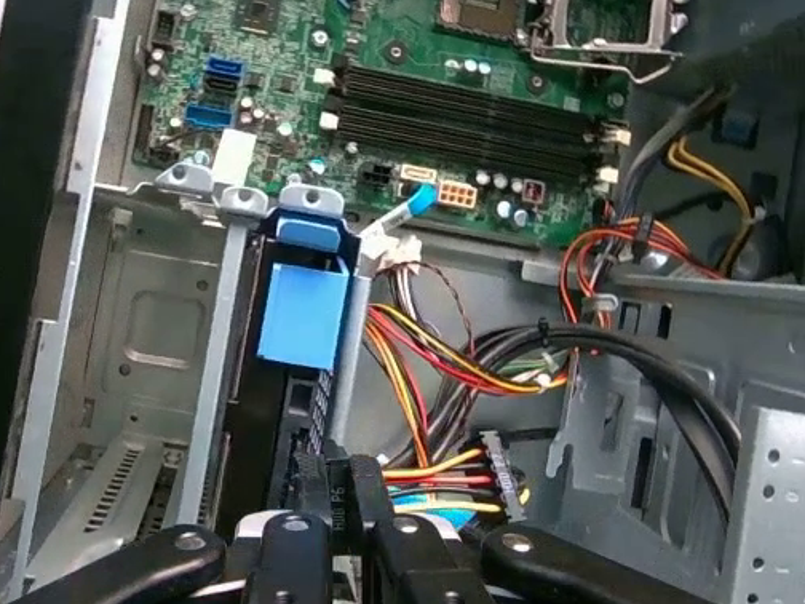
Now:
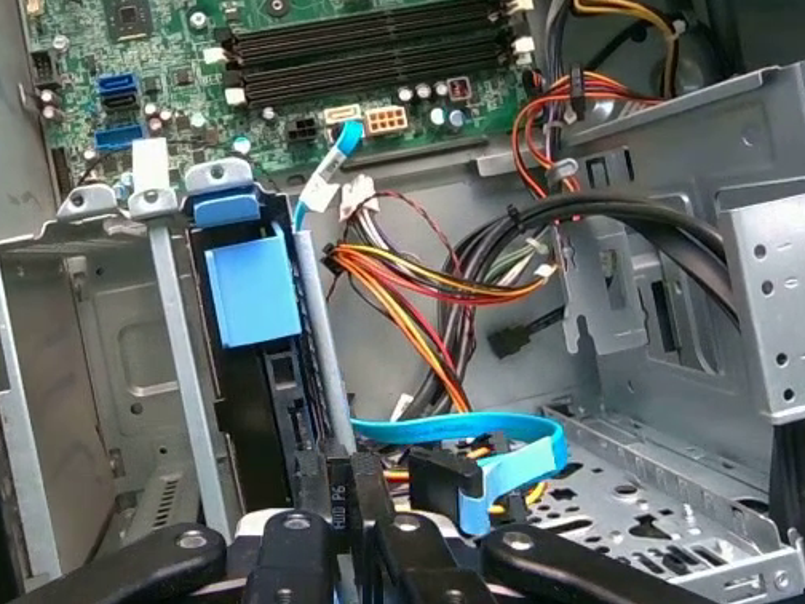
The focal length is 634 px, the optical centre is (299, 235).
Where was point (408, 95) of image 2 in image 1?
[484, 179]
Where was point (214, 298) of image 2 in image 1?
[266, 308]
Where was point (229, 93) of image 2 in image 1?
[325, 116]
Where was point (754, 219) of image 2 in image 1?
[778, 425]
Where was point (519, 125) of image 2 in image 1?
[576, 246]
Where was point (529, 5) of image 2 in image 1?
[626, 140]
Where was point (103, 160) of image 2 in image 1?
[185, 132]
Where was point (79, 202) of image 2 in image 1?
[179, 176]
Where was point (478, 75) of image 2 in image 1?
[554, 186]
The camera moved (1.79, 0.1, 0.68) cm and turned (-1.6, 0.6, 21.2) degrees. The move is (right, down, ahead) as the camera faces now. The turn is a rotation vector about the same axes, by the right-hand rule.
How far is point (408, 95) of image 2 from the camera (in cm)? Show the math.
In image 1: (484, 179)
Lens distortion: small
Corrected for the turn = (484, 179) rotated by (1.6, -0.6, -21.2) degrees = (442, 100)
Disparity in x = 442 − 408 = 34 px
Pixels from centre = 442 − 299 = 143 px
Depth = (focal length × move right − pixels from centre × move ahead) ÷ disparity = (634 × 1.79 − 143 × 0.68) ÷ 34 = (1134.86 − 97.24) ÷ 34 = 1037.62 ÷ 34 = 30.5 cm
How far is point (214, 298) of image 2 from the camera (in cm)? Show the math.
In image 1: (266, 308)
Lens distortion: small
Corrected for the turn = (266, 308) rotated by (1.6, -0.6, -21.2) degrees = (285, 299)
Disparity in x = 285 − 214 = 71 px
Pixels from centre = 285 − 299 = -14 px
Depth = (focal length × move right − pixels from centre × move ahead) ÷ disparity = (634 × 1.79 − (-14) × 0.68) ÷ 71 = (1134.86 − (-9.52)) ÷ 71 = 1144.38 ÷ 71 = 16.1 cm
